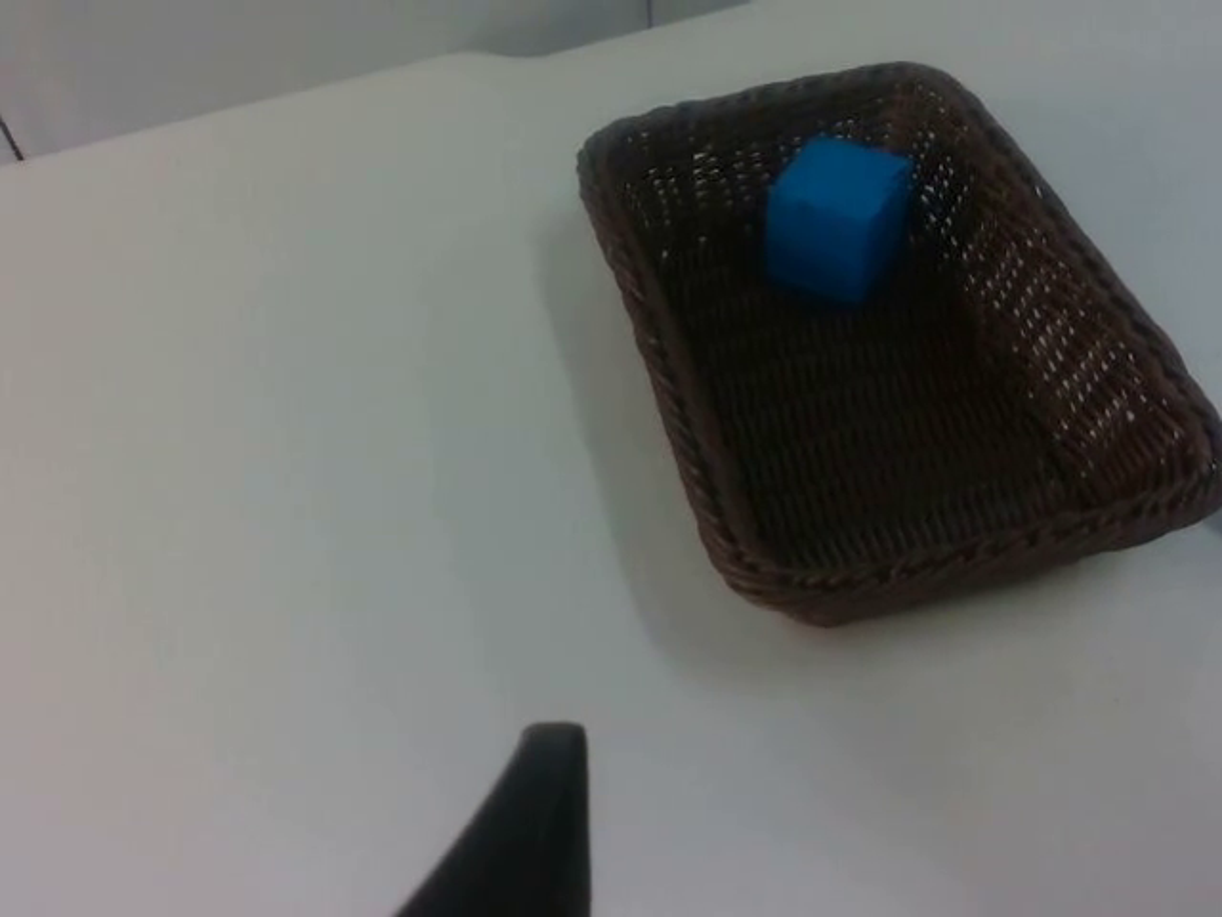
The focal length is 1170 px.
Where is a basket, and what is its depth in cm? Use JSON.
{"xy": [982, 428], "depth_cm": 50.5}
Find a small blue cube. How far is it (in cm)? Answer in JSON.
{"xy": [837, 201], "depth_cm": 51.6}
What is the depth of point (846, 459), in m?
0.496
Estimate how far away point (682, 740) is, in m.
0.429
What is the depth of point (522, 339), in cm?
56.9
